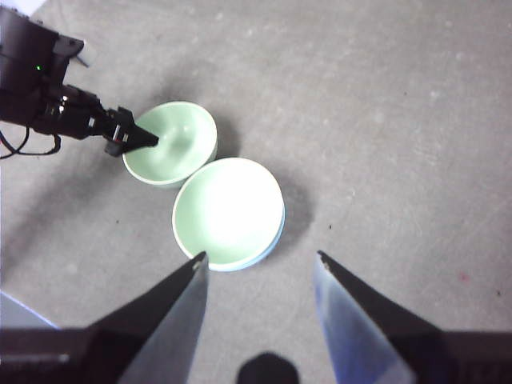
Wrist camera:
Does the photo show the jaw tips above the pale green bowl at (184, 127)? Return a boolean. False.
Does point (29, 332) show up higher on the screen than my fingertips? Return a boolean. False.
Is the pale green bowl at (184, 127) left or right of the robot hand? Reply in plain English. Pretty sure it's left.
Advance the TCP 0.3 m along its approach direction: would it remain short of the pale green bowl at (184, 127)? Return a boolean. True
